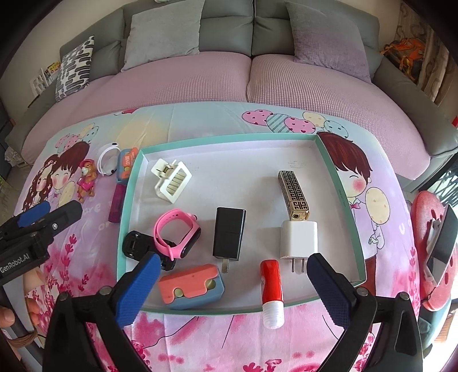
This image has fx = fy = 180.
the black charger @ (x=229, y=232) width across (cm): 2.7
